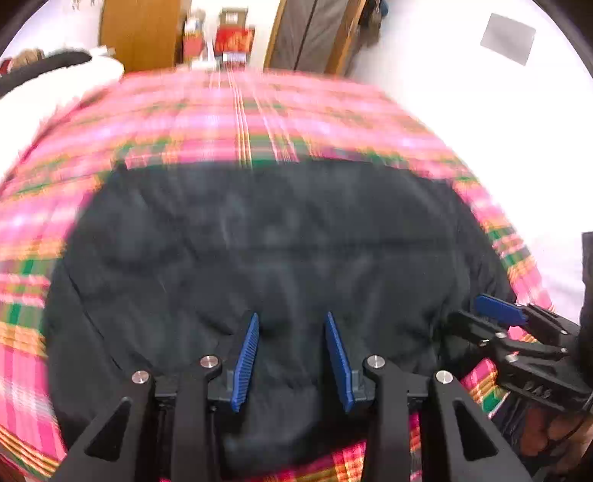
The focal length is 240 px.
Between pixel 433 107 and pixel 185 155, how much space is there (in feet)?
5.640

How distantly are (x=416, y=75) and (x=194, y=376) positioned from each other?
2138 mm

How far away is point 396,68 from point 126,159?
2227 millimetres

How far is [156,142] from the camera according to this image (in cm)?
36.6

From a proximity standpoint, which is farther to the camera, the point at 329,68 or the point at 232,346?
the point at 329,68

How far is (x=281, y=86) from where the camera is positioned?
77.8cm

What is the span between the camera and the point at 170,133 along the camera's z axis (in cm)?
39.6

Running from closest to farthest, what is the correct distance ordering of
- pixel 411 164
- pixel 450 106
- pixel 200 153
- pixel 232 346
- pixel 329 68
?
pixel 232 346 → pixel 200 153 → pixel 411 164 → pixel 450 106 → pixel 329 68

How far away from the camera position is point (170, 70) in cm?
82.9

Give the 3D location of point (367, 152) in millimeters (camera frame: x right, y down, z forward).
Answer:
(168, -209, 508)

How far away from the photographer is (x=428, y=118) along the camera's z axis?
1.359 metres

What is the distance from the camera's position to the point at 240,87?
2.243 feet

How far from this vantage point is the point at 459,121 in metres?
1.104

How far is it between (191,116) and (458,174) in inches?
28.47

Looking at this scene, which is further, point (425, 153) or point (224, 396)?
point (425, 153)

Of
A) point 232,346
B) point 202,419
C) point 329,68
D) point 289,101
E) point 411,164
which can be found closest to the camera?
point 202,419

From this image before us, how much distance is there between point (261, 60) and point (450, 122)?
213.8 cm

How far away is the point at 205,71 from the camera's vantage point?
2.735ft

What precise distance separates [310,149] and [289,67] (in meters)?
2.922

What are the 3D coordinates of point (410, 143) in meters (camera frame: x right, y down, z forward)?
(0.347, -0.303, 0.614)

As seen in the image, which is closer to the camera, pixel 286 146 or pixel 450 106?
pixel 286 146

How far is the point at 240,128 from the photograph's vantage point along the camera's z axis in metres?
0.452

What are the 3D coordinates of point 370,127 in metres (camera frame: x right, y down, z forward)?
(0.229, -0.353, 0.638)
